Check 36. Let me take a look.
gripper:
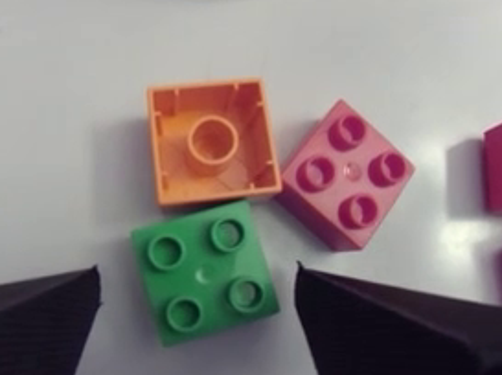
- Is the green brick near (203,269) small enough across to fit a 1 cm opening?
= no
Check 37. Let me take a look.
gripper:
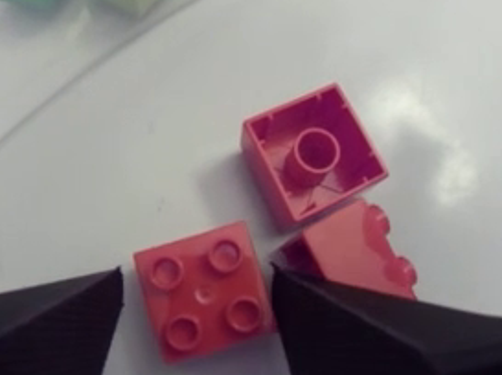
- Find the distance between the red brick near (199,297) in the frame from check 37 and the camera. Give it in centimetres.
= 10.3
